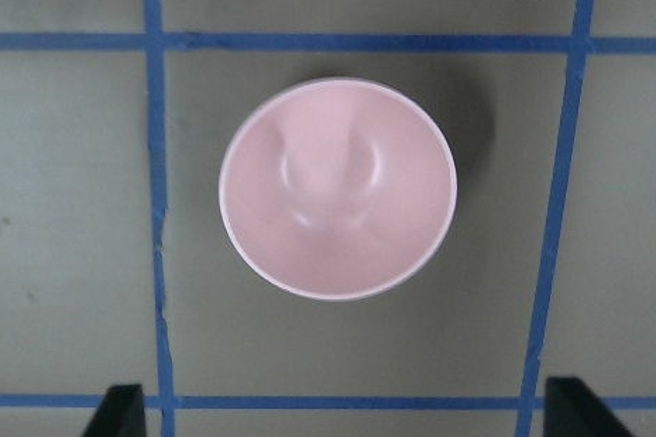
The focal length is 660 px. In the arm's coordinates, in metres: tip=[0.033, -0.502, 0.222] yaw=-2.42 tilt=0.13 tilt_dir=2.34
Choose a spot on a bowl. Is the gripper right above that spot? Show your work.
Bowl: at (337, 172)
Spot straight below the gripper: (312, 168)
Gap right in the picture ≈ 0.015 m
Gap up in the picture ≈ -0.003 m
Picture right, in the arm's axes = (cos(yaw), sin(yaw)) = (cos(-2.42), sin(-2.42)) = (-0.751, -0.661)
Picture up, in the arm's axes = (-sin(yaw), cos(yaw)) = (0.661, -0.751)
Move = gap right · picture right + gap up · picture up = 0.015 · (-0.751, -0.661) + (-0.003) · (0.661, -0.751) = (-0.013, -0.008) m
New position = tip + move = (0.033, -0.502) + (-0.013, -0.008) = (0.020, -0.510) m
Length of the move = √((-0.013)² + (-0.008)²) = 0.015 m
Lined up (within 0.02 m)? 0.015 < 0.02, so yes
